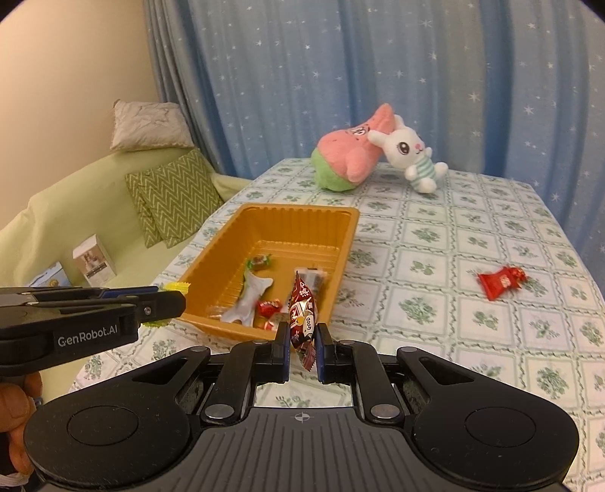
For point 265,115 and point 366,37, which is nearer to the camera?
point 366,37

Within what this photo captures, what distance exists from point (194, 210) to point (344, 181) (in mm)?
887

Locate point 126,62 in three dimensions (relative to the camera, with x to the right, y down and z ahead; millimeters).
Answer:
(-1015, -1149, 1083)

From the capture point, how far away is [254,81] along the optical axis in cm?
103.0

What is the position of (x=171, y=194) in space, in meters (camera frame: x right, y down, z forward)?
(-0.599, -0.308, 1.176)

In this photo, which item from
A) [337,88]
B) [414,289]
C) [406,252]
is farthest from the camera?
[337,88]

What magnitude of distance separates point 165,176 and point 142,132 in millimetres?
282

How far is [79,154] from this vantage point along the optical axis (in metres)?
1.04

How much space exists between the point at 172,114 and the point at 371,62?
1.05 metres

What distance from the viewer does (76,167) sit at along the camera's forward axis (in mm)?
1041

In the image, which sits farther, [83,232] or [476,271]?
[83,232]

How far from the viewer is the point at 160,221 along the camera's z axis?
1173 millimetres

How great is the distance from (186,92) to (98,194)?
69.5cm

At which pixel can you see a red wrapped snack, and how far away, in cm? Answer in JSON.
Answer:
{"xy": [501, 281], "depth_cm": 33.5}

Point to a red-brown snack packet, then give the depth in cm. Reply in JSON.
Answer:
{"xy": [301, 316], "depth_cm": 13.8}

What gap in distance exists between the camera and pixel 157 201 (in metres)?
1.14

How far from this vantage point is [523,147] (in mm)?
591

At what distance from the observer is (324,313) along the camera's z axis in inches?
11.41

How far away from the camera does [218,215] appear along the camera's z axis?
624 millimetres
